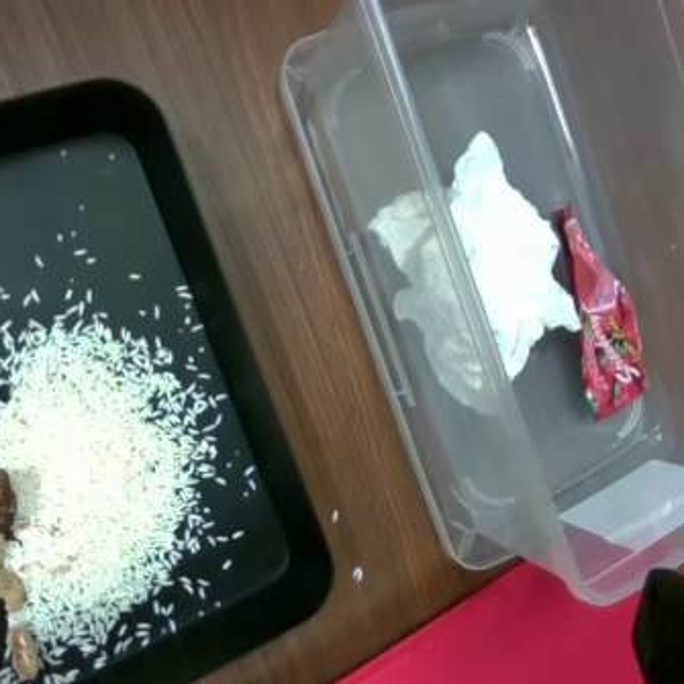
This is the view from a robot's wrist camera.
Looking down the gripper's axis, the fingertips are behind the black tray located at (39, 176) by 258 millimetres.
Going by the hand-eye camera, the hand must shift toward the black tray up.
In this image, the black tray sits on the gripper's left.
